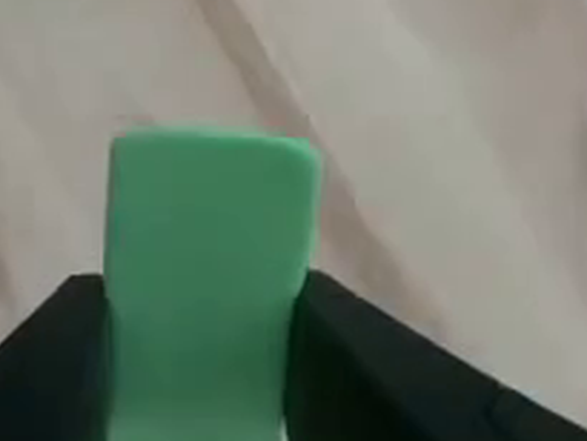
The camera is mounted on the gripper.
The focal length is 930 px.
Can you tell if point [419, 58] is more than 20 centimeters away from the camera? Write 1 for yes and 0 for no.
1

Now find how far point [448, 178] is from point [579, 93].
~5.0 centimeters

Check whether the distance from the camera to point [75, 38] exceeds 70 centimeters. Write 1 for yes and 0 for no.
0

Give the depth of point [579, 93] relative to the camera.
~31.5 centimeters

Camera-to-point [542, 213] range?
~30.9 centimeters

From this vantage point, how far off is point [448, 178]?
~30.8 centimeters

